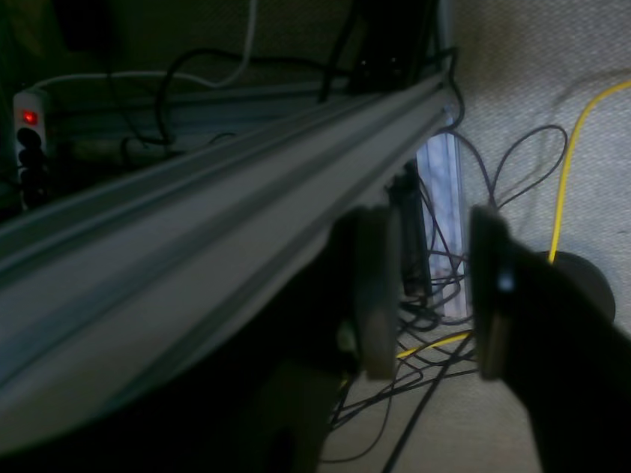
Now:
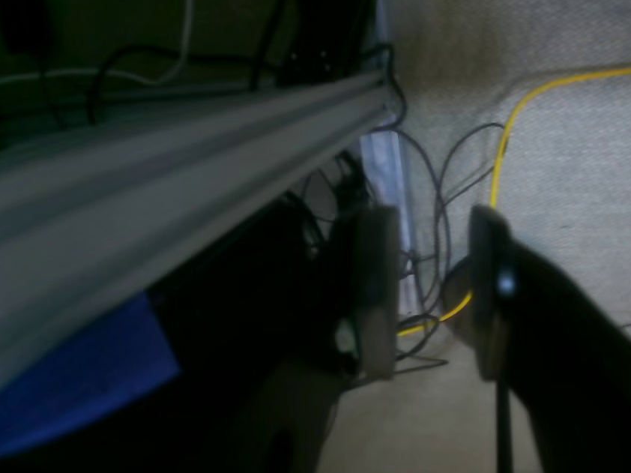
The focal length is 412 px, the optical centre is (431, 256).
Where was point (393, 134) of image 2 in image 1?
[449, 136]
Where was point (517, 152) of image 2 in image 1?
[575, 155]
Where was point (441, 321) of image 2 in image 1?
hidden
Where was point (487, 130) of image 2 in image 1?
[544, 133]
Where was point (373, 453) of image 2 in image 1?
[414, 447]
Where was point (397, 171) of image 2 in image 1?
[452, 173]
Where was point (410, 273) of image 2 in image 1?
[463, 276]
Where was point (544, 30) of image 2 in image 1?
[611, 28]
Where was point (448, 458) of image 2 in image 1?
[489, 457]
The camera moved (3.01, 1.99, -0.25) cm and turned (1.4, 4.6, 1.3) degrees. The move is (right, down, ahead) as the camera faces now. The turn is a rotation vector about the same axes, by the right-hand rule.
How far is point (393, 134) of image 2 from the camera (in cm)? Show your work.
Match in image 1: (449, 136)
Lens distortion: small
With the camera's turn undone = (449, 136) rotated by (-1.4, -4.6, -1.3) degrees = (413, 147)
Disparity in x = 413 − 393 = 20 px
Pixels from centre = 413 − 431 = -18 px
Depth = (focal length × move right − pixels from centre × move ahead) / disparity = (412 × 3.01 − (-18) × (-0.25)) / 20 = (1240.12 − 4.5) / 20 = 1235.62 / 20 = 61.8 cm
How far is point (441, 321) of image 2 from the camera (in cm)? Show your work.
Match in image 1: hidden, so can't triangulate
Estimated depth ≈ 78.5 cm
